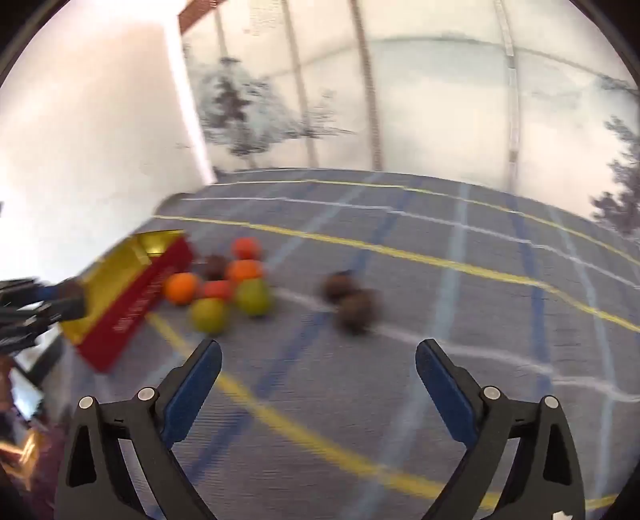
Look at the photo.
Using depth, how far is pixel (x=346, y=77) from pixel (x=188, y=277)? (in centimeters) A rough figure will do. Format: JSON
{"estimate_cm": 94}
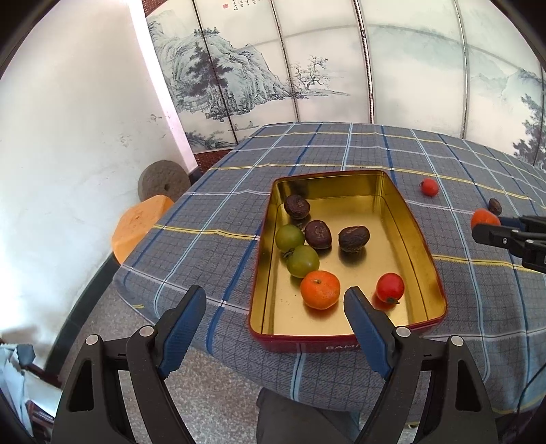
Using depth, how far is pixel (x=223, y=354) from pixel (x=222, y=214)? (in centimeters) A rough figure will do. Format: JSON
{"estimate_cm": 23}
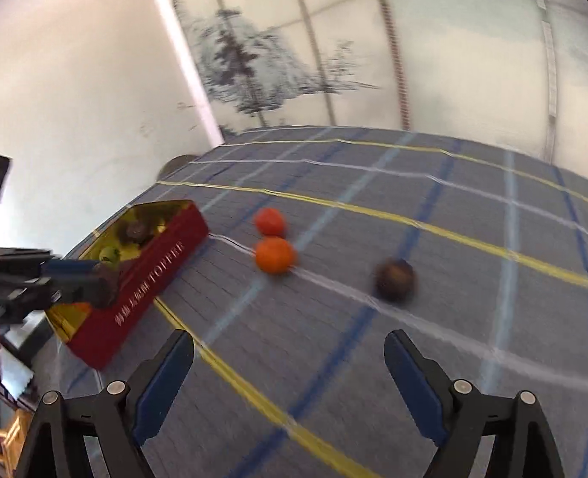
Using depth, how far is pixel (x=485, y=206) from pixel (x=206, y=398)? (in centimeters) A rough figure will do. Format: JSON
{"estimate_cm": 34}
